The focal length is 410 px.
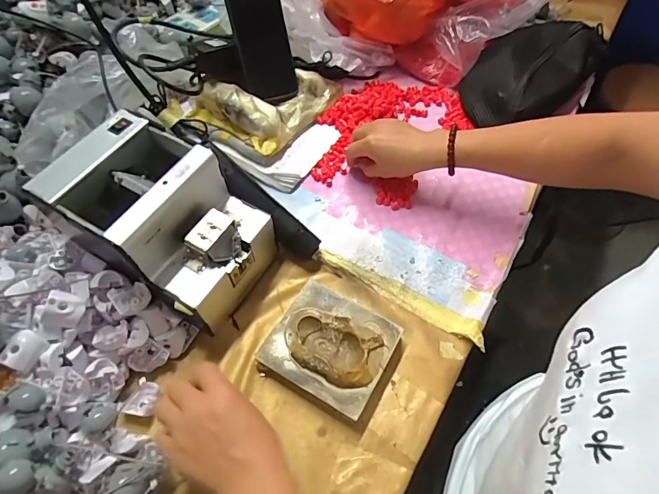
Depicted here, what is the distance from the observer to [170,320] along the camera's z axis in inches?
16.09

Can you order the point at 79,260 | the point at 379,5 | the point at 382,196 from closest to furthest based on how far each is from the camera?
the point at 79,260, the point at 382,196, the point at 379,5

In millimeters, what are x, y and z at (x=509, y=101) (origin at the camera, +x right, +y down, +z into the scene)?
(254, -205, 573)

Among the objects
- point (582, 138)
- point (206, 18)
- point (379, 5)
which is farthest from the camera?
point (206, 18)

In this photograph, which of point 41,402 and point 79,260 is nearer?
point 41,402

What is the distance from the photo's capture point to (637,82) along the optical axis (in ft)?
4.183

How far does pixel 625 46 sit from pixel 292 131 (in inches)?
49.71

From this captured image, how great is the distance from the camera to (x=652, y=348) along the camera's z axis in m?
0.186

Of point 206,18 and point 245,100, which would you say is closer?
point 245,100

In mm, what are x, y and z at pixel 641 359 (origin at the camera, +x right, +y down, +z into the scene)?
(144, 52, 187)

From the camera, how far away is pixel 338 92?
0.640 m

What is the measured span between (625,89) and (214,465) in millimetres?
1548

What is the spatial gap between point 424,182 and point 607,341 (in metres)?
0.378

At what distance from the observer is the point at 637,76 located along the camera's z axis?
4.180 feet

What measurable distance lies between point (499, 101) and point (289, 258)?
0.383m

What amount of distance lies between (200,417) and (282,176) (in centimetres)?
33.1

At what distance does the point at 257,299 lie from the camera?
466 millimetres

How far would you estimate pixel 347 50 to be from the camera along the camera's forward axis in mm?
641

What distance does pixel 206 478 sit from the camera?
29.0 centimetres

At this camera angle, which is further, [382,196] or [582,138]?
[382,196]

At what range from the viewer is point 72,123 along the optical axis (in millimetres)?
560

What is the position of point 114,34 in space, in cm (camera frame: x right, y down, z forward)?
(-28.3, -28.0, 53.5)

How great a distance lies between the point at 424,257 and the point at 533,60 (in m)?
0.377
